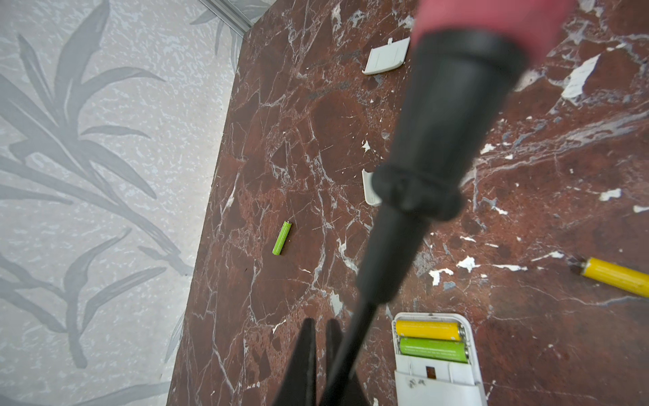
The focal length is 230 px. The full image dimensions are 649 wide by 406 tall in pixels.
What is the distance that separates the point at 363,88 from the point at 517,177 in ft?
0.60

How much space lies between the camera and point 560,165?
0.474ft

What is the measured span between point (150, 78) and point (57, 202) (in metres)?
0.27

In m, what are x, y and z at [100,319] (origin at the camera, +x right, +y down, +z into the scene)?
(-0.384, 0.189, 0.391)

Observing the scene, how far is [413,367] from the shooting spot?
161 millimetres

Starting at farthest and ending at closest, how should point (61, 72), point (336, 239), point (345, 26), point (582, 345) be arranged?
point (61, 72) > point (345, 26) > point (336, 239) > point (582, 345)

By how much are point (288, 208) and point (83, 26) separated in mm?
494

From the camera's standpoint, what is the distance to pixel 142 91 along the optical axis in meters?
0.46

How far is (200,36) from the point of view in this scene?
21.88 inches

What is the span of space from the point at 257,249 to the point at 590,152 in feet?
1.12

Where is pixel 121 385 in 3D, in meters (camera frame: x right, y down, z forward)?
(-0.358, 0.303, 0.402)

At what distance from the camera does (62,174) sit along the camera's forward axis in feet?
1.23

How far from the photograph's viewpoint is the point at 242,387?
0.953 ft

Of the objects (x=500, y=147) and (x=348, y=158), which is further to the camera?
(x=348, y=158)

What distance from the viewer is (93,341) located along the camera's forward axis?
383 millimetres

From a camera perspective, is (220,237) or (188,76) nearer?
(220,237)

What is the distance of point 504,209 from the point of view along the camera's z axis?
0.518 feet

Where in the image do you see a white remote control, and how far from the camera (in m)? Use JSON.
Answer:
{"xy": [435, 383], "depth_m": 0.148}
